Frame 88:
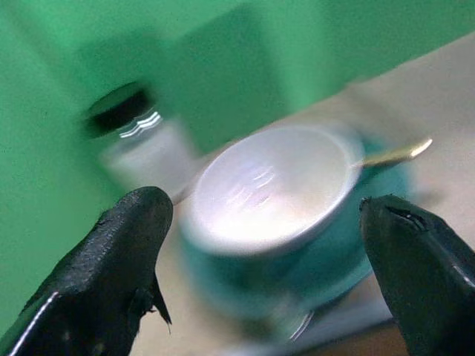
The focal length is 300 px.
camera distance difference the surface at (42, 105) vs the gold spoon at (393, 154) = 8.0 cm
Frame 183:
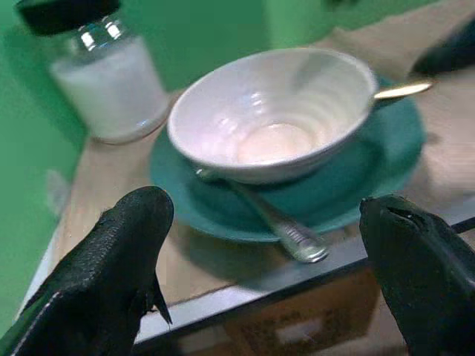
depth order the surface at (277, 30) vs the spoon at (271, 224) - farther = the surface at (277, 30)
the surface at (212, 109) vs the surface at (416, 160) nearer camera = the surface at (416, 160)
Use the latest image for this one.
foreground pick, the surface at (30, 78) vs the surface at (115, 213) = the surface at (115, 213)
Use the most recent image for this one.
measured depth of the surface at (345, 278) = 19.9 cm
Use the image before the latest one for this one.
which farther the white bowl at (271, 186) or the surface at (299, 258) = the white bowl at (271, 186)
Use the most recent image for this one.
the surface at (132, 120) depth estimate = 33.5 cm
